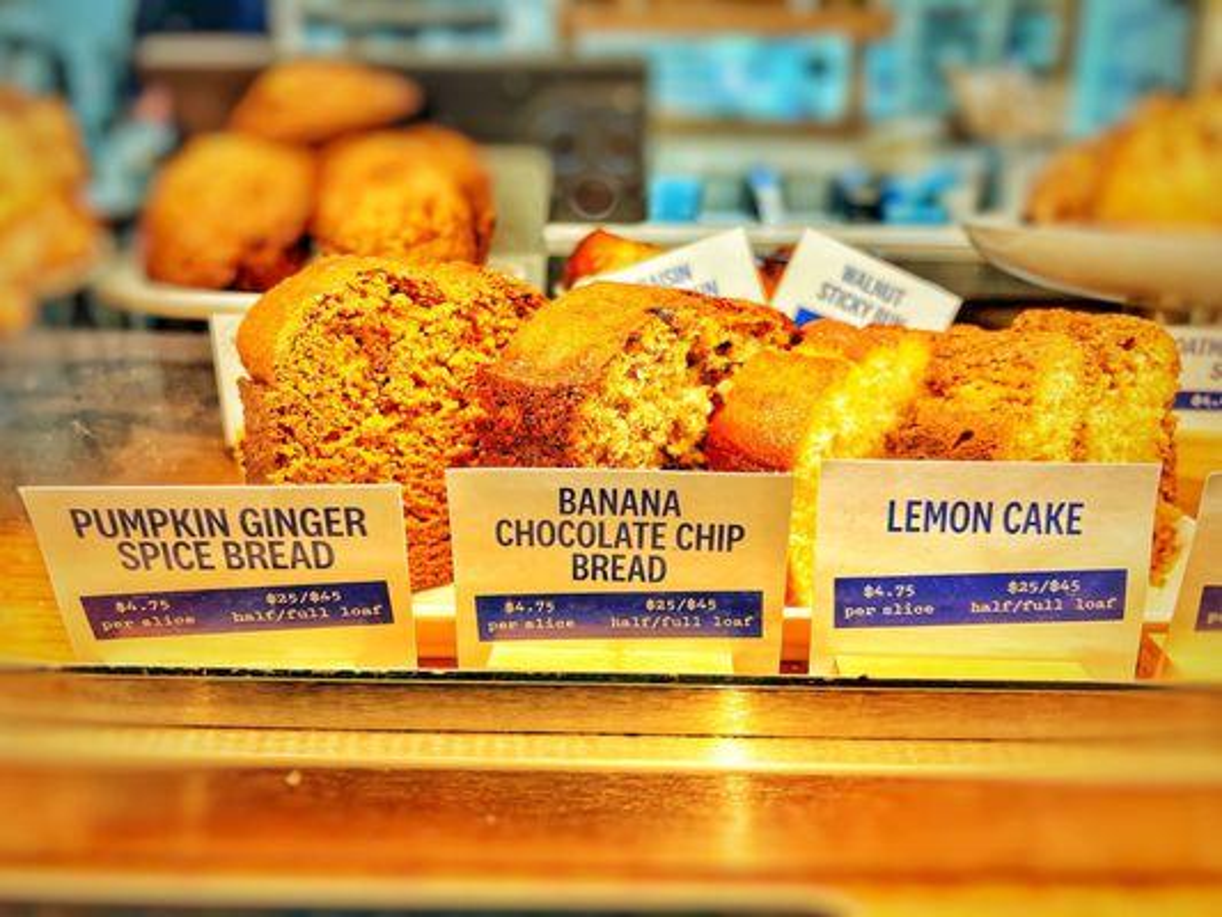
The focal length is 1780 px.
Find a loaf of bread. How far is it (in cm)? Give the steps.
Location: (374, 381)
Edges: (335, 480), (420, 269)
Size in the image = √((420 - 335)² + (480 - 269)²) = 227 px
Actual size ≈ 5.4 cm
Distance = focal length × actual size / size in the image = 1780 × 5.4 / 227 = 42.3 cm
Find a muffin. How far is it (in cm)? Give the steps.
Location: (322, 102)
Edges: (230, 113), (420, 92)
Size in the image = √((420 - 230)² + (113 - 92)²) = 191 px
Actual size ≈ 10.2 cm
Distance = focal length × actual size / size in the image = 1780 × 10.2 / 191 = 95.1 cm
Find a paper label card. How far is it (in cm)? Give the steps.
Location: (228, 576)
Edges: (44, 558), (406, 590)
Size in the image = √((406 - 44)² + (590 - 558)²) = 363 px
Actual size ≈ 7.6 cm
Distance = focal length × actual size / size in the image = 1780 × 7.6 / 363 = 37.3 cm
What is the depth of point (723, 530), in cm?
36.7
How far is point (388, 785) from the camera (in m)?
0.358
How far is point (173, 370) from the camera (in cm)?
46.9
